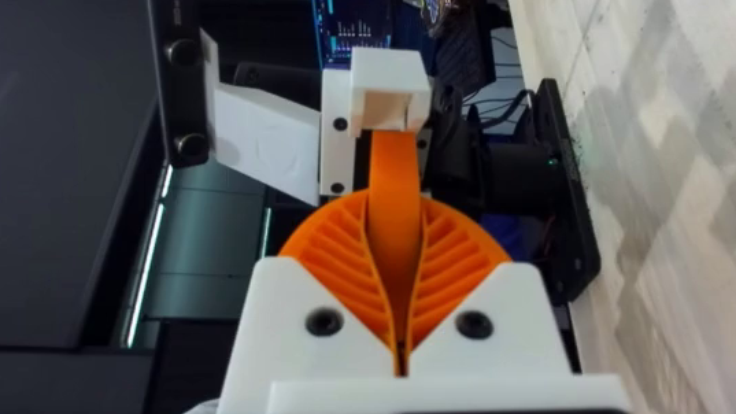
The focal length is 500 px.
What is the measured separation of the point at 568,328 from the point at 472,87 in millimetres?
670

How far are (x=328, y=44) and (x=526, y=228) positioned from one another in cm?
87.1

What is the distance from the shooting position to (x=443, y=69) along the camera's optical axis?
1.179m

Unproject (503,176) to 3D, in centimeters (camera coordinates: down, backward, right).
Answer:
(-2.6, -41.6, 11.4)

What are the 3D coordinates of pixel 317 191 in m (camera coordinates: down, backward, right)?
(-0.009, -0.278, -0.028)

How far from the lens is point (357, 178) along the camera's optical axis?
0.251 meters

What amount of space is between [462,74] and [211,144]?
836 millimetres

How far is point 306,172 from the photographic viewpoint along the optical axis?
0.287 meters

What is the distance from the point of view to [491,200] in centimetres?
41.8

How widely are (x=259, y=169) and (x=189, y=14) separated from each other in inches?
3.60

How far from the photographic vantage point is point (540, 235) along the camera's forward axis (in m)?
0.458

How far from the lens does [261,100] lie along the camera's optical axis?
288mm

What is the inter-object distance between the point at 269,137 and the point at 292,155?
0.056 feet

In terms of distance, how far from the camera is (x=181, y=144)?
299 millimetres

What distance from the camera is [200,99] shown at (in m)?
0.291

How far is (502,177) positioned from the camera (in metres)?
0.416

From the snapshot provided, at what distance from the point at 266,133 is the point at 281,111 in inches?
0.62

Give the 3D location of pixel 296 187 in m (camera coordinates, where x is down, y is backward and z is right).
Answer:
(-0.012, -0.293, -0.041)
